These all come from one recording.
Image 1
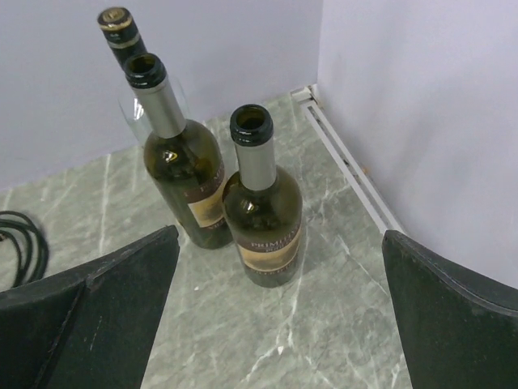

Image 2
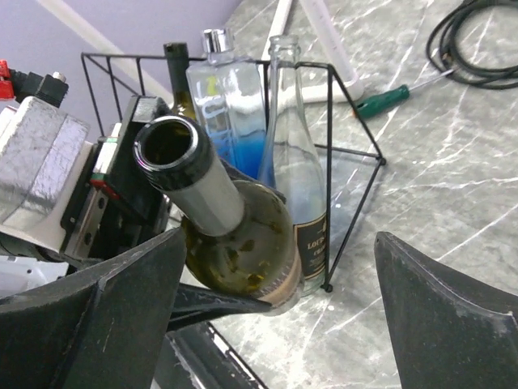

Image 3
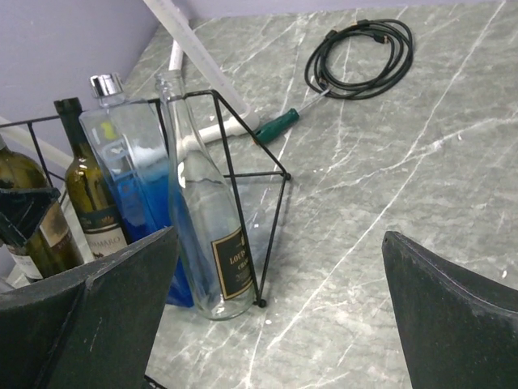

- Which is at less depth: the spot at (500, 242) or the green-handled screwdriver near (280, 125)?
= spot at (500, 242)
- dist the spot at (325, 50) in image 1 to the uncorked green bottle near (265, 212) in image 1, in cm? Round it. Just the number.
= 38
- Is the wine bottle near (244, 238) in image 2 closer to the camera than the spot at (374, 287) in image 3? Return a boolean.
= true
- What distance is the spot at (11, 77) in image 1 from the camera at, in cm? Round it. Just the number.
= 45
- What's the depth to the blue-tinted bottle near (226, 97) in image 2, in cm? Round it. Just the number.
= 39
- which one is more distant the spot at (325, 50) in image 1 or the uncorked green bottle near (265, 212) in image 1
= spot at (325, 50) in image 1
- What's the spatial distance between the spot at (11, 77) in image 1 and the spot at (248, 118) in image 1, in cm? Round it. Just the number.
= 37
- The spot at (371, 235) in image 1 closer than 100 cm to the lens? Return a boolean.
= true
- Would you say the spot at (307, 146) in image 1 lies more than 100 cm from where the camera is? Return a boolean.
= false
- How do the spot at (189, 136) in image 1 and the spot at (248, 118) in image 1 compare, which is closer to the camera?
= spot at (248, 118) in image 1
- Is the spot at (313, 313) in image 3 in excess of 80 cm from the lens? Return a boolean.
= false
